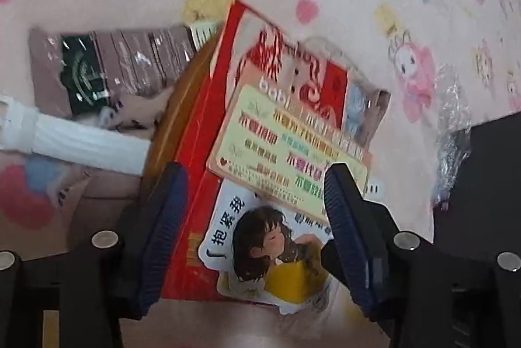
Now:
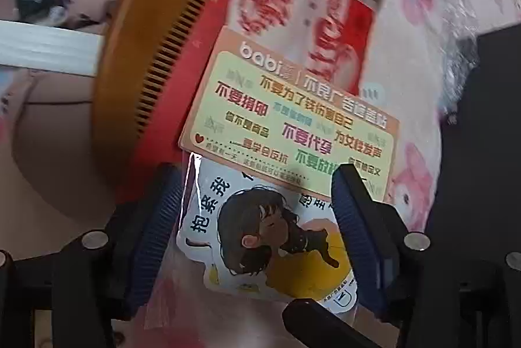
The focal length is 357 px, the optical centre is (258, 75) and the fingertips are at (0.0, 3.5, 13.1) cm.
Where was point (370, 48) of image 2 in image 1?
[373, 145]
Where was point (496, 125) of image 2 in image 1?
[486, 210]
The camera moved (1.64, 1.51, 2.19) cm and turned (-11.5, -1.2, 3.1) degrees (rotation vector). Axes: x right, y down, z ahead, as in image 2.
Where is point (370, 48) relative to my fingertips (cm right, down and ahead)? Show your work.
Match in image 1: (373, 145)
Lens distortion: too large to triangulate
Depth by eye ≈ 21.1 cm
Right of the camera ≈ 6.9 cm
Down from the camera ≈ -1.6 cm
From the fingertips = (right, down, depth) - fingertips = (6.9, -1.6, 21.1) - (0.0, 3.5, 13.1) = (6.9, -5.1, 8.0) cm
Between the fingers? no
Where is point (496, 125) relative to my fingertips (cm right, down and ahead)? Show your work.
Match in image 1: (486, 210)
Lens distortion: too large to triangulate
Depth by eye ≈ 23.3 cm
Right of the camera ≈ 18.7 cm
Down from the camera ≈ 3.9 cm
From the fingertips = (right, down, depth) - fingertips = (18.7, 3.9, 23.3) - (0.0, 3.5, 13.1) = (18.7, 0.4, 10.2) cm
Between the fingers? no
